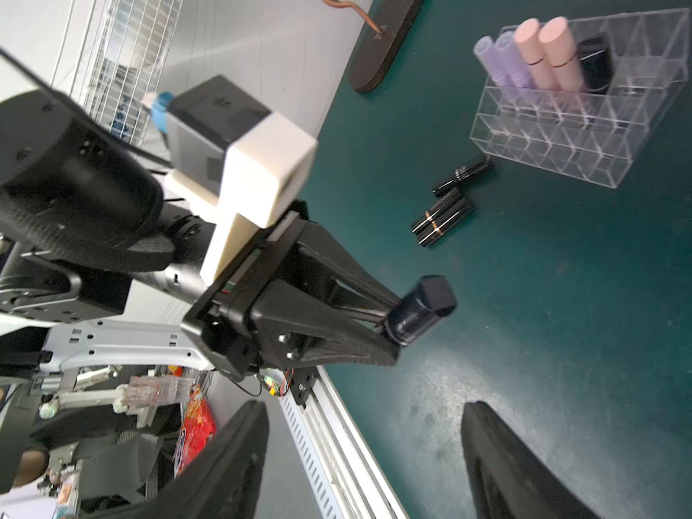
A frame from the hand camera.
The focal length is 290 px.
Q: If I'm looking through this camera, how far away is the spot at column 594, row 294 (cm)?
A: 24.7
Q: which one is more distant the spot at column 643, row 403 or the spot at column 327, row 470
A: spot at column 327, row 470
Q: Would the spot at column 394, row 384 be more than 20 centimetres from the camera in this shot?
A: yes
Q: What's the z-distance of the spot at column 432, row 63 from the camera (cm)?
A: 46.6
